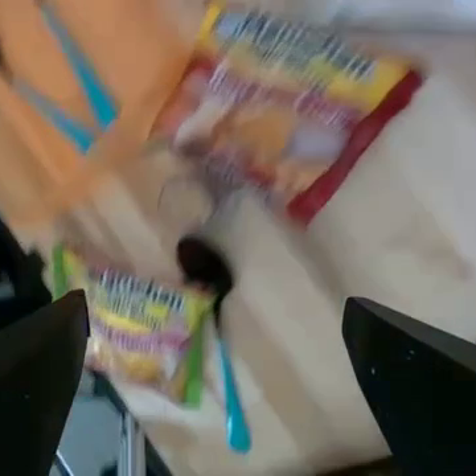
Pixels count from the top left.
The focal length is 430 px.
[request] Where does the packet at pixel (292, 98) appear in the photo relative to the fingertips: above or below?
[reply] The packet at pixel (292, 98) appears above the fingertips in the photo.
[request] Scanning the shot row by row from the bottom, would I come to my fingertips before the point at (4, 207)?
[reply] Yes.
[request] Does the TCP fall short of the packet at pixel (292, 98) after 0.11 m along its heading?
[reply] Yes.
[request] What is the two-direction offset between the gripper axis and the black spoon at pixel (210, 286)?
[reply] Shift 0.014 m to the right and 0.096 m down.
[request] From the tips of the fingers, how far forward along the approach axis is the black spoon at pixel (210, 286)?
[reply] That'd be 0.205 m.
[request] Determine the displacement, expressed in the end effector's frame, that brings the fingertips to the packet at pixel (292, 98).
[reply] The hand-frame displacement from the fingertips to the packet at pixel (292, 98) is 0.050 m to the right, 0.046 m up and 0.145 m forward.
